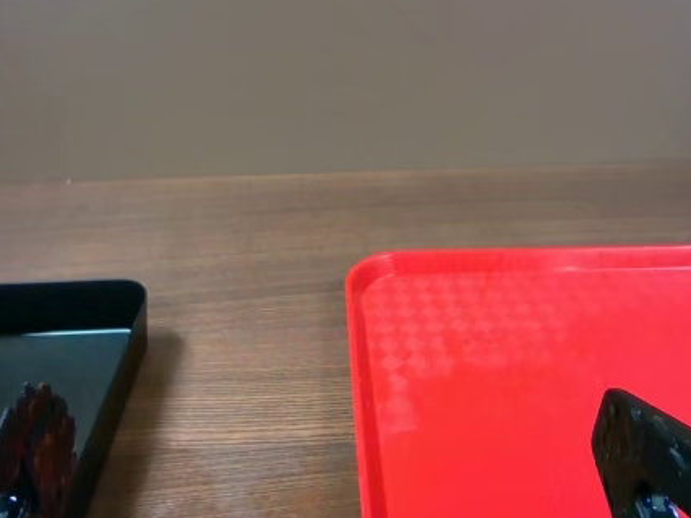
finger-to-tray at pixel (503, 332) gap: 30.1 cm
